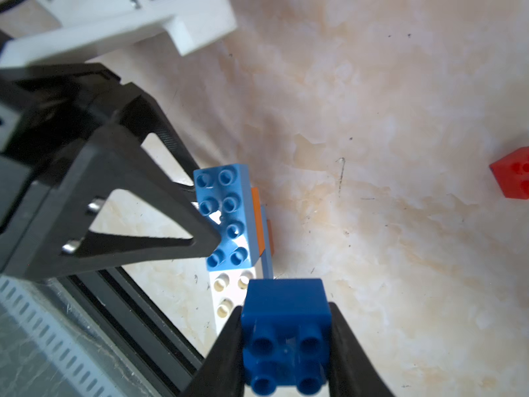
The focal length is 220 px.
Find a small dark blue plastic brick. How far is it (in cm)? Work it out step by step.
Pixel: (286, 315)
Edge pixels: (243, 337), (329, 336)
Span in the image = √((329 − 243)² + (337 − 336)²) = 86 px
Real span ≈ 3.1 cm
Depth = focal length × real span / span in the image = 220 × 3.1 / 86 = 7.9 cm
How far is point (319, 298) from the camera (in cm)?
8.7
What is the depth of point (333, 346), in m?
0.080
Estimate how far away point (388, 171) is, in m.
0.210
